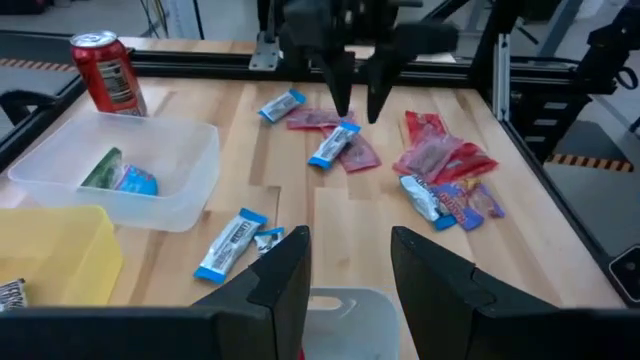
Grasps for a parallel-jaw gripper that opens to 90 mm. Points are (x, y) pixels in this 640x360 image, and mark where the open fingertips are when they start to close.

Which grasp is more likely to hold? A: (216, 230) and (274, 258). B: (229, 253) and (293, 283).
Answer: A

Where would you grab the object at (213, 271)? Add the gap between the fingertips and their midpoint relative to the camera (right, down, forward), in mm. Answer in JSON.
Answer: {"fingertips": [[212, 237], [268, 261]], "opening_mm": 71, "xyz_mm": [-89, 70, 347]}

